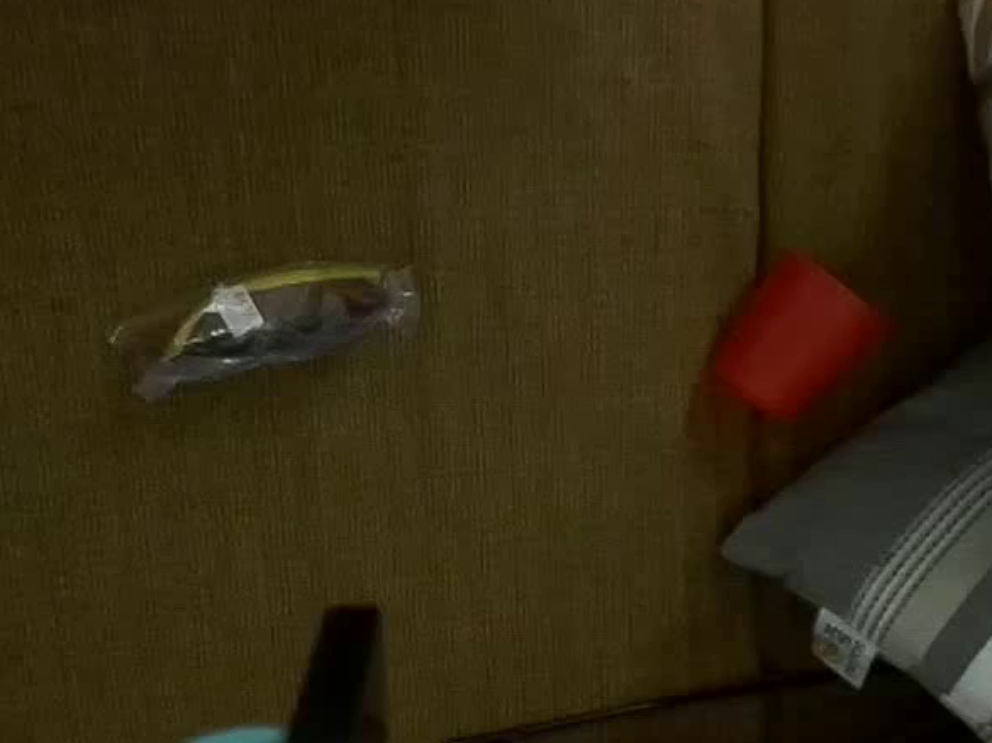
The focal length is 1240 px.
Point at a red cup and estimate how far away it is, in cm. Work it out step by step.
Position in the image: (806, 329)
Endpoints: (747, 402), (842, 285)
Apparent span = √((842 - 747)² + (402 - 285)²) = 151 px
Real span ≈ 8.4 cm
Distance = focal length · real span / apparent span = 1240 · 8.4 / 151 = 69.0 cm
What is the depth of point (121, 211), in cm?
63.9
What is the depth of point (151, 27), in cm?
62.4
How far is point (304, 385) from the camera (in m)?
0.684
